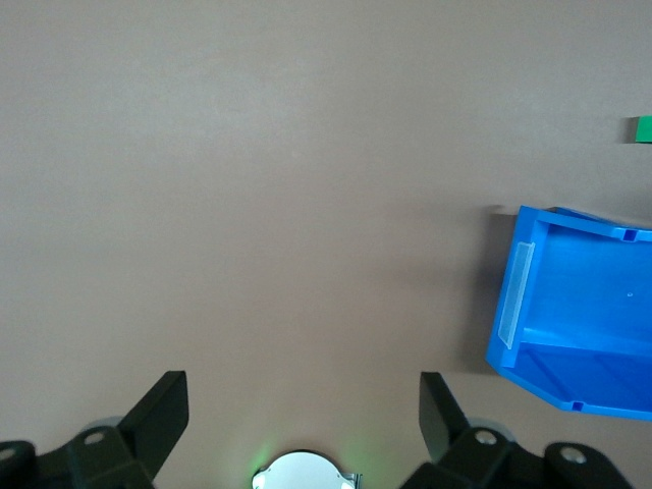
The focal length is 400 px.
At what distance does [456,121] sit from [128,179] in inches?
19.00

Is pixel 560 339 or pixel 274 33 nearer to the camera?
pixel 274 33

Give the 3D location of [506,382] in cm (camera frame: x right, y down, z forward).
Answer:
(28.2, 21.2, 62.2)

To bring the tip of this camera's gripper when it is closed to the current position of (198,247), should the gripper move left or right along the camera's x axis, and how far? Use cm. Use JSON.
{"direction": "left", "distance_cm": 19.0}

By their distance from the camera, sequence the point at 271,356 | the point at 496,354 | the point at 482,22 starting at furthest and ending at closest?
1. the point at 271,356
2. the point at 496,354
3. the point at 482,22

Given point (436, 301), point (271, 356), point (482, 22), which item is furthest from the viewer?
point (271, 356)

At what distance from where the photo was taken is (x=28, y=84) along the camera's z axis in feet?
1.851

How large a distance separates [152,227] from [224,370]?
0.258 meters

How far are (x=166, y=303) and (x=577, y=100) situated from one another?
2.184ft

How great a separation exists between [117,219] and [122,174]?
0.230 feet

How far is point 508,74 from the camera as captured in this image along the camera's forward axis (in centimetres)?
52.0

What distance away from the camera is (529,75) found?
1.701ft

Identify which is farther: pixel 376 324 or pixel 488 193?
pixel 376 324

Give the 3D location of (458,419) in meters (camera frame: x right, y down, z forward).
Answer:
(0.039, 0.050, 0.116)

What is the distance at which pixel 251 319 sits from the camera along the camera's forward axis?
0.628 m

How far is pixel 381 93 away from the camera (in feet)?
1.759

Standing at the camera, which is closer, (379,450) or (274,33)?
(274,33)

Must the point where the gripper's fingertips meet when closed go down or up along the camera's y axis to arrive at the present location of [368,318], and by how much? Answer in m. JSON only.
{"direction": "down", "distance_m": 0.046}

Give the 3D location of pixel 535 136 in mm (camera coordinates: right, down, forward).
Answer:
(282, -154, 536)

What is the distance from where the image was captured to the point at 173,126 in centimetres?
56.5

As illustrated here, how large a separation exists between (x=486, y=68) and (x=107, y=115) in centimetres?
53.4

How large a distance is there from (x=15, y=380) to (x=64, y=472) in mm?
779

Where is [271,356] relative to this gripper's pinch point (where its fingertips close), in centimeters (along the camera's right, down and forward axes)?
(-8.3, 11.2, 47.6)

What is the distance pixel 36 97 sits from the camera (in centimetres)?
56.8

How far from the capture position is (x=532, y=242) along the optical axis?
1.654ft

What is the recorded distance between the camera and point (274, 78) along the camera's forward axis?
21.28 inches

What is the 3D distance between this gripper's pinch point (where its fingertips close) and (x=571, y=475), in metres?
0.100
